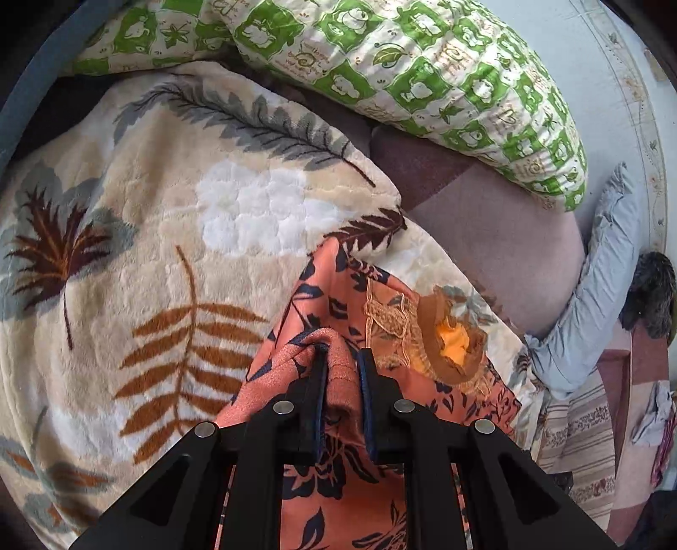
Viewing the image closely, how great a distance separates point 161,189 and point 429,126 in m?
0.238

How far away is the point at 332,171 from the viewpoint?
220 millimetres

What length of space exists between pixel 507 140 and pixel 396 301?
20.3cm

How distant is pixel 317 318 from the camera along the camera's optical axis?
0.167 meters

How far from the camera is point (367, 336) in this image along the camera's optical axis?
9.23 inches

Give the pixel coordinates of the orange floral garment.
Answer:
(339,474)

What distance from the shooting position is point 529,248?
1.182ft

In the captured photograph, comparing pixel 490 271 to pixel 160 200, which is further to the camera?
pixel 490 271

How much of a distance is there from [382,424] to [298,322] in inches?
3.88

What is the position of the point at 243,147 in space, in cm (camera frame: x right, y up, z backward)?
(-8.4, 12.3, -19.7)

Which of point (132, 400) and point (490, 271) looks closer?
point (132, 400)

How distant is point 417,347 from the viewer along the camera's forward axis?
268 mm

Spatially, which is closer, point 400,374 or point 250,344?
point 250,344

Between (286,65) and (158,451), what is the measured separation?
299 mm

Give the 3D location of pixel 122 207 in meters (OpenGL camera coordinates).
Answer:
(-0.155, 0.058, -0.134)

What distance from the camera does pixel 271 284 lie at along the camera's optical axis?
7.96 inches

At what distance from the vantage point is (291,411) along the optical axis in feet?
0.245

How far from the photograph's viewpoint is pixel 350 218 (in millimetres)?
243
